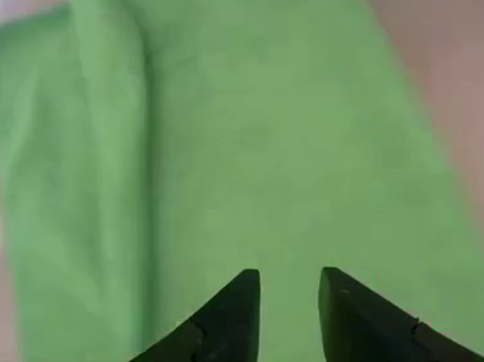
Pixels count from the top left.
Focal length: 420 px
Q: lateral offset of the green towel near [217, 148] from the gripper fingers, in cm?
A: Left 2.6cm
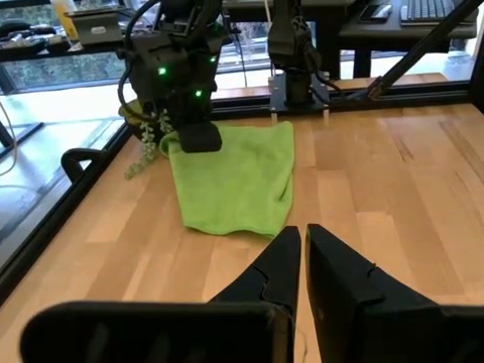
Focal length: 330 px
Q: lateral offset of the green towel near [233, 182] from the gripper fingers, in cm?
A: Left 7.2cm
